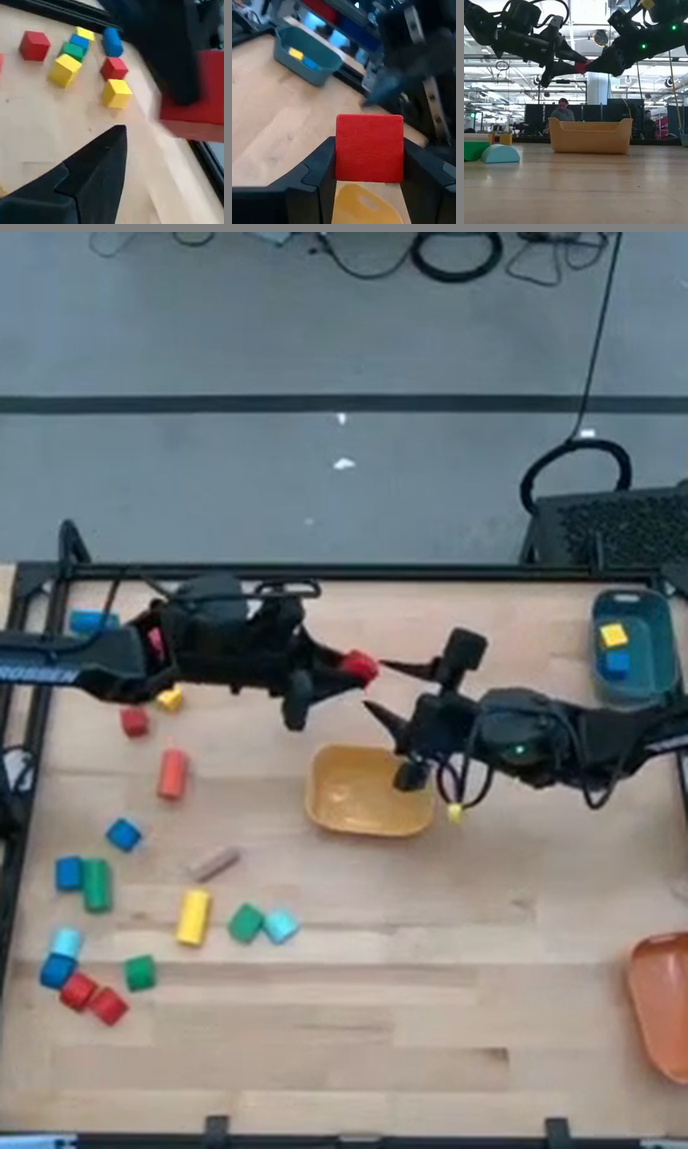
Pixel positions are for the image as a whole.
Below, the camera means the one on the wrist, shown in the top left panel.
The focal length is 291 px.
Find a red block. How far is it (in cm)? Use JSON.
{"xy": [211, 96], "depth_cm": 10.8}
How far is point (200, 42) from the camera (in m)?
0.113
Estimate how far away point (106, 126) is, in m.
0.387
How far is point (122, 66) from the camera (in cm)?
47.0
